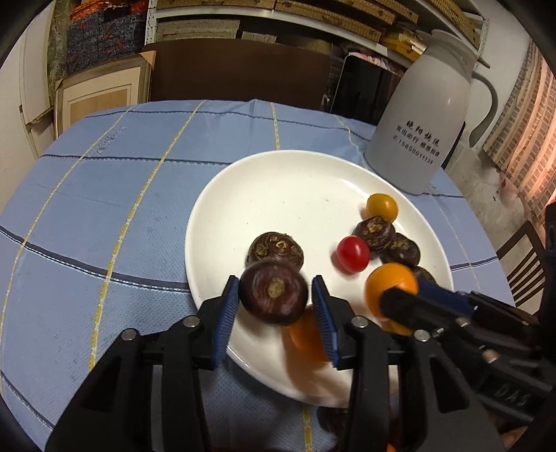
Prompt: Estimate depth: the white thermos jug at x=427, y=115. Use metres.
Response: 0.222 m or so.

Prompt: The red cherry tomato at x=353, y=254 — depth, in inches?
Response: Roughly 6.5 in from the viewpoint.

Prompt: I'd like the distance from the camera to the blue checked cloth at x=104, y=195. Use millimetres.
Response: It's roughly 186 mm from the lens.

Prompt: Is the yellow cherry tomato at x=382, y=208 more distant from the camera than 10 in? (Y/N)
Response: N

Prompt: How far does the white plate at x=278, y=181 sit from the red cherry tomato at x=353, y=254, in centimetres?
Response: About 11.2 cm apart.

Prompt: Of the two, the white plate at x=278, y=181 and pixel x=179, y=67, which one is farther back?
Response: Pixel x=179, y=67, by depth.

